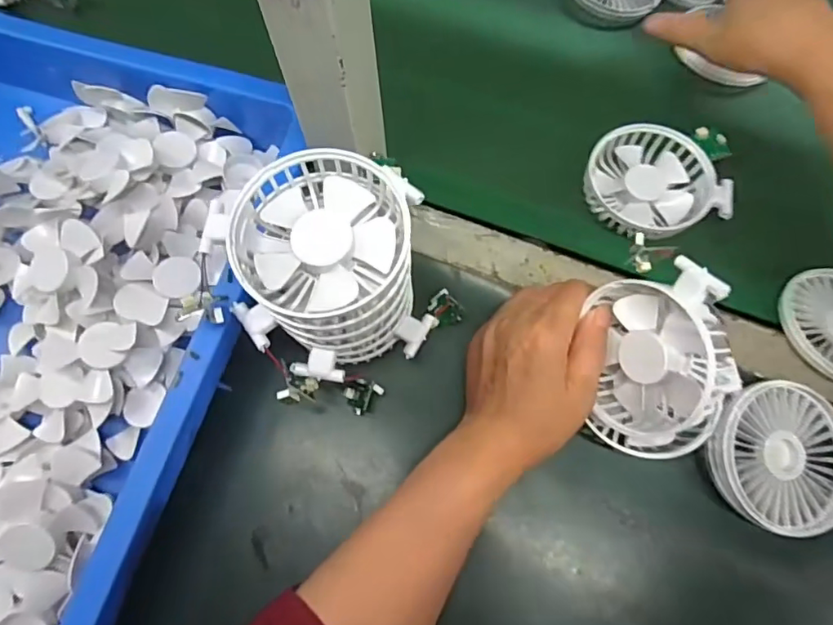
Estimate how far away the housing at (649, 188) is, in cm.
41.6
